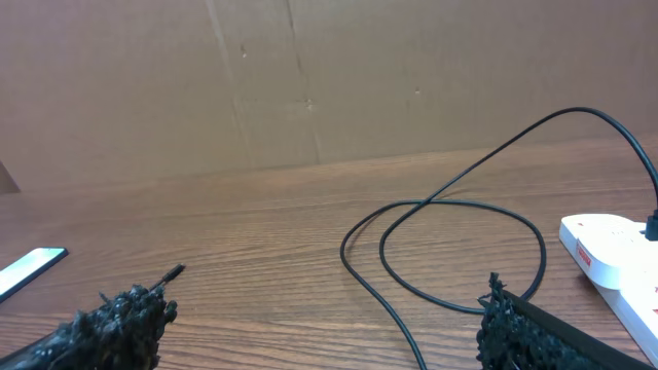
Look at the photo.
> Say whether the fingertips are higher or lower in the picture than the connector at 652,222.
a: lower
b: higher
a: lower
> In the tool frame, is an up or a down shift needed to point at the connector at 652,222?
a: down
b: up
a: down
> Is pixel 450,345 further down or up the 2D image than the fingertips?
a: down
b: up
a: down
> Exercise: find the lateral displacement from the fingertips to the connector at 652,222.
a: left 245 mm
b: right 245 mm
b: right 245 mm
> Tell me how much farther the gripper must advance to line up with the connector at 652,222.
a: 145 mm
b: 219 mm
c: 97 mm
a: 145 mm
